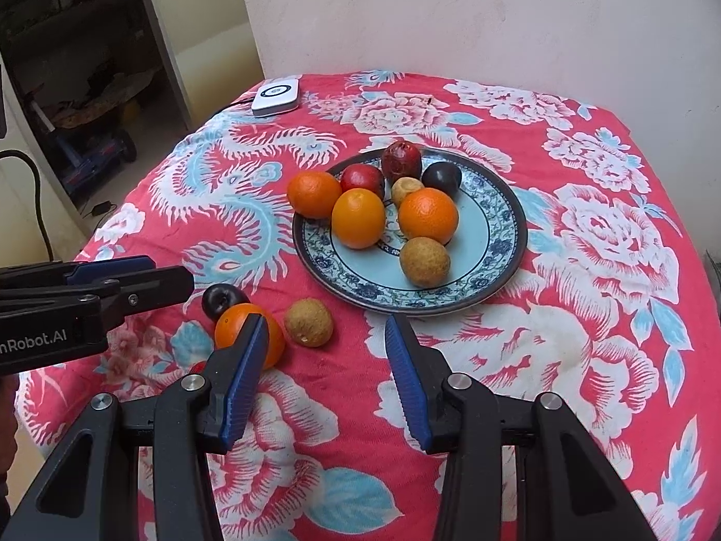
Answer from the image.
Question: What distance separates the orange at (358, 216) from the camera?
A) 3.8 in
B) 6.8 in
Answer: B

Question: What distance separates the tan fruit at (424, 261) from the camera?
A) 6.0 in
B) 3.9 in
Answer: A

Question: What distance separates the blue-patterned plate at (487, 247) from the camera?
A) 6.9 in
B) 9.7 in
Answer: A

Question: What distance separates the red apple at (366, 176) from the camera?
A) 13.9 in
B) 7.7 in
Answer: B

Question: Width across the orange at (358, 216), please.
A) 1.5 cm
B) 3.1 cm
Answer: B

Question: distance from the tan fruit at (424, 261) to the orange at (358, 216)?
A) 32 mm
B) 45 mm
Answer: B

